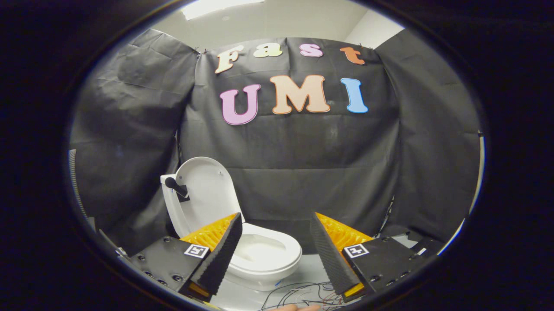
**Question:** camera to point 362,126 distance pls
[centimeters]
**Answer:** 77.2

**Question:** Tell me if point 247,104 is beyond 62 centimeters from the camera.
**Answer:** Yes

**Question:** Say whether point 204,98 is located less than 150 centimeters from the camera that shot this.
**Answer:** Yes

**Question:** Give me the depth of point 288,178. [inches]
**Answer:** 33.9

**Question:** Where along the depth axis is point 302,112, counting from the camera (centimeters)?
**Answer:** 79.6

